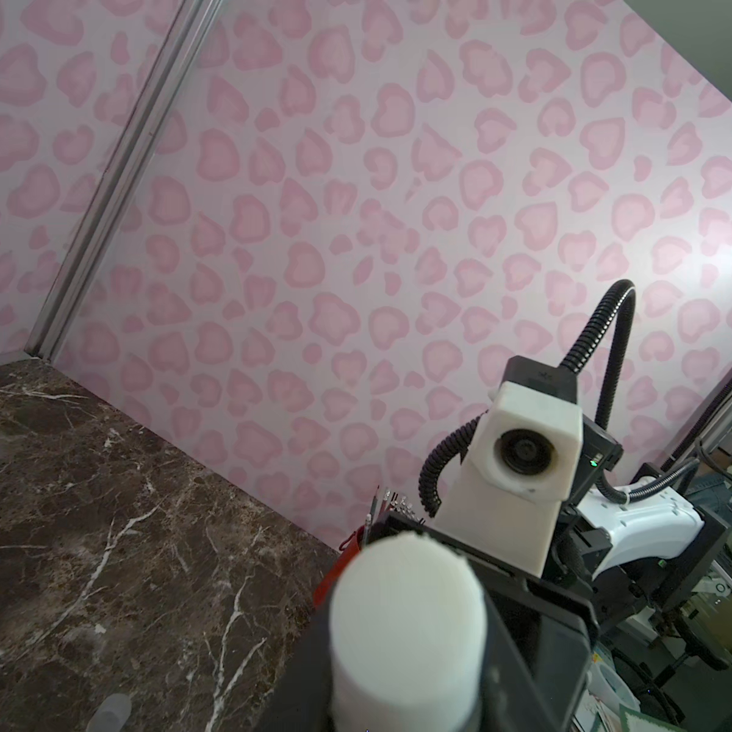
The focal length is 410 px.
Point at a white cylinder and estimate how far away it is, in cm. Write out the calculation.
Location: (408, 616)
Edge pixels: (330, 632), (485, 632)
Size in the image = 485 - 330 = 155 px
Actual size ≈ 2.3 cm
Depth = focal length × actual size / size in the image = 410 × 2.3 / 155 = 6.1 cm
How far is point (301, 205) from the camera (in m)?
0.664
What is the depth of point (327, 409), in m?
0.743
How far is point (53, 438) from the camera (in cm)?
55.2
